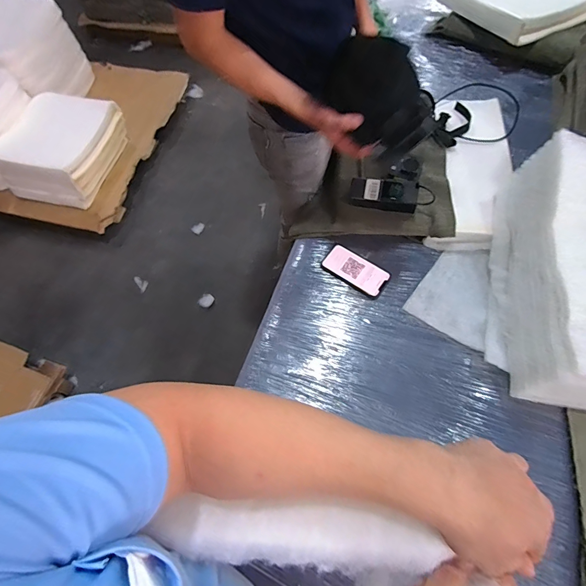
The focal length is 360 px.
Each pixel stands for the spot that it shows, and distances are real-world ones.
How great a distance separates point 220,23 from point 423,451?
2.344ft

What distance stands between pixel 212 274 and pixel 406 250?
1055 mm

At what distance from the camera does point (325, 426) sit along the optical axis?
11.60 inches

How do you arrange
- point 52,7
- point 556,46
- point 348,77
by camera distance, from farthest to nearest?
point 52,7, point 556,46, point 348,77

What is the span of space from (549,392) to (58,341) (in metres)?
1.77

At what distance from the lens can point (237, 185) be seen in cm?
177.7

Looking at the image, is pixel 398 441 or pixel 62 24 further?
pixel 62 24

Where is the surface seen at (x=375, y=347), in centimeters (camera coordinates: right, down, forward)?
(18.2, 12.1, 79.2)

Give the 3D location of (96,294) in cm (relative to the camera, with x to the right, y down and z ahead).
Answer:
(-88.9, 0.6, 167.2)

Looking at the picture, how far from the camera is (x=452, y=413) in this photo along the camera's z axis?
0.73 metres

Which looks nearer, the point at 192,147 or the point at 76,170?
the point at 76,170

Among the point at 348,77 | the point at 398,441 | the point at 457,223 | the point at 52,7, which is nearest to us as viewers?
the point at 398,441

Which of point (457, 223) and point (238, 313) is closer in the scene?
point (457, 223)

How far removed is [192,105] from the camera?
2202 millimetres

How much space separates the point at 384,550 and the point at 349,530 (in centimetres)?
3.8

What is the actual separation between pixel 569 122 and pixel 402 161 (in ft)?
1.62

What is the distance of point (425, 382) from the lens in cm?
75.7

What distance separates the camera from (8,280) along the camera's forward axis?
1.78 metres

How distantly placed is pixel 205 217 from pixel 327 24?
125.3cm

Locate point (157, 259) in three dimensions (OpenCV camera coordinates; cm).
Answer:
(-63.8, -15.6, 172.2)

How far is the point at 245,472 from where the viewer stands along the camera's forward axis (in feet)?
0.93

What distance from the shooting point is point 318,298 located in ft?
2.81

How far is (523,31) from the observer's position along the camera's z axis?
1.01 m
